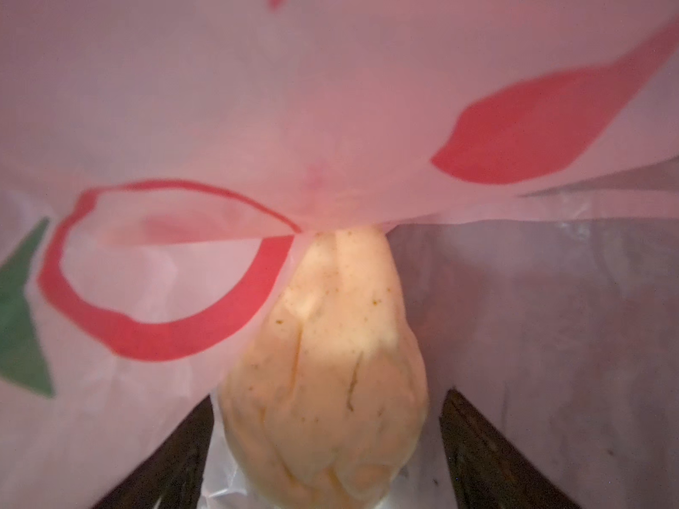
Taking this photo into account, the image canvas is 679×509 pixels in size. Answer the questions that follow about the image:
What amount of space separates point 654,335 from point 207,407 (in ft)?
0.482

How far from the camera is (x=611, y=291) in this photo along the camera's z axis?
0.106 metres

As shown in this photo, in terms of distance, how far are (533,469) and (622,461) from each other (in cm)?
5.7

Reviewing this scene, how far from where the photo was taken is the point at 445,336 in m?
0.119

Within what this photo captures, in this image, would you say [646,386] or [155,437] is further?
[155,437]

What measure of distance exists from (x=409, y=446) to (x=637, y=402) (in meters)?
0.074

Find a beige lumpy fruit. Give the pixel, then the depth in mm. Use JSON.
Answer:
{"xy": [326, 352], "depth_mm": 101}

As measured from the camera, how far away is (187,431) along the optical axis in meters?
0.077

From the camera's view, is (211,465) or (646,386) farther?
(211,465)

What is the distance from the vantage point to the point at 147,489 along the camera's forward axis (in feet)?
0.199

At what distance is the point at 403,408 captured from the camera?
10.0 centimetres

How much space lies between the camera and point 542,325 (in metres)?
0.110

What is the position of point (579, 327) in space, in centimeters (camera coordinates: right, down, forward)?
(8.4, 2.4, 10.7)

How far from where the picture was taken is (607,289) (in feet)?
0.349

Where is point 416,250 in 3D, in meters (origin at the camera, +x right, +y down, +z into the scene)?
(0.034, -0.002, 0.129)

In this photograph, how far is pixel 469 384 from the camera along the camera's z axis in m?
0.113

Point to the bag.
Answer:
[230,110]

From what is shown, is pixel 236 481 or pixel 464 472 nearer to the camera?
pixel 464 472
